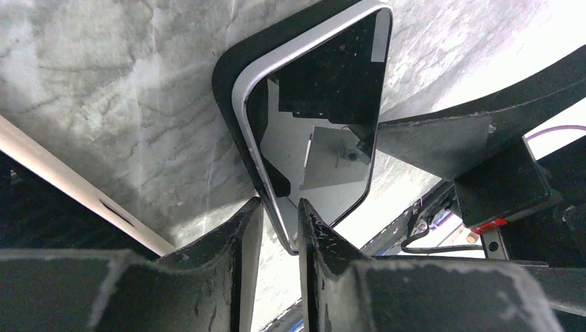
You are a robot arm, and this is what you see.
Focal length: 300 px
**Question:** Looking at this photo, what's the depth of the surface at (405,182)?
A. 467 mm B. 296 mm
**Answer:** B

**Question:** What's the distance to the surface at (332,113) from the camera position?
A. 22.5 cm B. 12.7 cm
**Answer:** B

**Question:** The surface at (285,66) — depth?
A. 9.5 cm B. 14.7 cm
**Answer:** A

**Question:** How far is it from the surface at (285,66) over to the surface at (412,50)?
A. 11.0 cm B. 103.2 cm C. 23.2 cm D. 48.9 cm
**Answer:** A

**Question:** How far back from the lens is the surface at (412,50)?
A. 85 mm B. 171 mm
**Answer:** B

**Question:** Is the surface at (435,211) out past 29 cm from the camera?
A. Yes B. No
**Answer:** A

